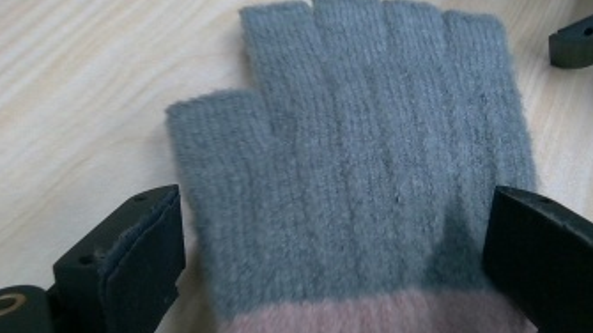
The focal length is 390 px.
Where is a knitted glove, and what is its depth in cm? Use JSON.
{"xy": [344, 163], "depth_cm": 11.7}
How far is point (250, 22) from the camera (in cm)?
13.2
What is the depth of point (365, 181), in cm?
11.6
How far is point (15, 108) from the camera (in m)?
0.121
